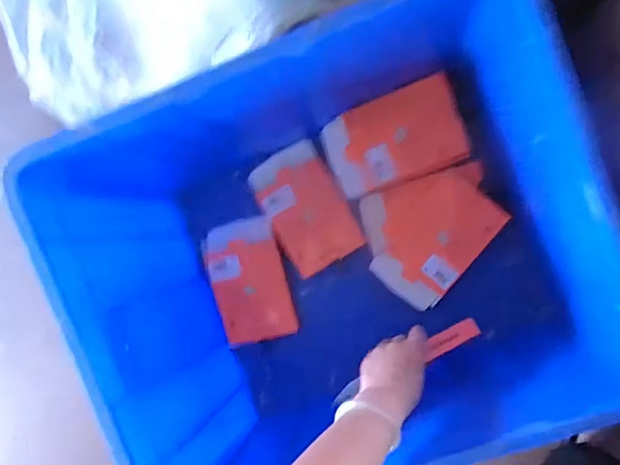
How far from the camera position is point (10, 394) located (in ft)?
3.763

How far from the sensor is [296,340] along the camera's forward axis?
2.755ft

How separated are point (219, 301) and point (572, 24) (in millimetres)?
682

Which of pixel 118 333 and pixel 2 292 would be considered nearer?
pixel 118 333

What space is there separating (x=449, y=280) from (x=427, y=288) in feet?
0.126

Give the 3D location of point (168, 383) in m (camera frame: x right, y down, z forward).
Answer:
(-0.196, 0.212, 0.665)

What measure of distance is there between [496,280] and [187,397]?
529 mm

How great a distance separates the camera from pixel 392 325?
0.807 metres

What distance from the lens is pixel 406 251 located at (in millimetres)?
766

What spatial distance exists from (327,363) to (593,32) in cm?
63.8

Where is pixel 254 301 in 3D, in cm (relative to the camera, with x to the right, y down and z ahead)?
(-9.7, 12.4, 84.2)

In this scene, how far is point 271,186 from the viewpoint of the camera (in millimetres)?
837

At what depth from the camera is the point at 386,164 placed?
0.739m

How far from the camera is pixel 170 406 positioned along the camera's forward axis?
2.124 feet

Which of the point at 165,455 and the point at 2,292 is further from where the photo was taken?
the point at 2,292

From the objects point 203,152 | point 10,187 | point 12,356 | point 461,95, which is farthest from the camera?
point 12,356

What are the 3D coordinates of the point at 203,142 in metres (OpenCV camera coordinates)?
(-0.168, -0.142, 0.790)

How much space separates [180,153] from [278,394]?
44.7 centimetres

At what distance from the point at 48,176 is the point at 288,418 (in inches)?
20.64

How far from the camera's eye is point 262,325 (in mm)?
836

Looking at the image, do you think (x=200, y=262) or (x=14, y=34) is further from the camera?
(x=200, y=262)

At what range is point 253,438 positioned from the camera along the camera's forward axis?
0.778m

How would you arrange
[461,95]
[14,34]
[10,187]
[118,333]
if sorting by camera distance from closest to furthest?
[14,34] → [10,187] → [118,333] → [461,95]
